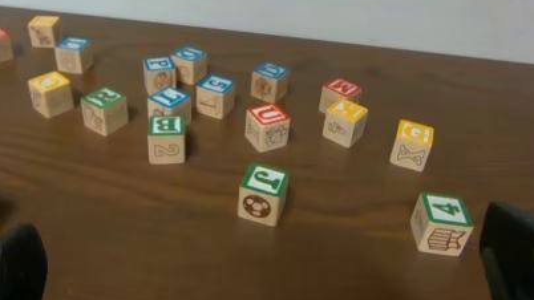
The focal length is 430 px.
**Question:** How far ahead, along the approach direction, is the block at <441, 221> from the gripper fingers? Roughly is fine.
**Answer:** Still 6 in.

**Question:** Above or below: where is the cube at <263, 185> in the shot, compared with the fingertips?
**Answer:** In the shot, the cube at <263, 185> is above the fingertips.

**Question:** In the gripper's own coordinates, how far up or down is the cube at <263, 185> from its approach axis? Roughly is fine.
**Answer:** Shift 5 in down.

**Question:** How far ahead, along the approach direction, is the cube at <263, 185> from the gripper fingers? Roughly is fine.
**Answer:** Still 7 in.

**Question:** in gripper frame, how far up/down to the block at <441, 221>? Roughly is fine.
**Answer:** Move 5 in down.

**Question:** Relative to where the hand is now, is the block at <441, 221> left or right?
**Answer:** Easy: right.

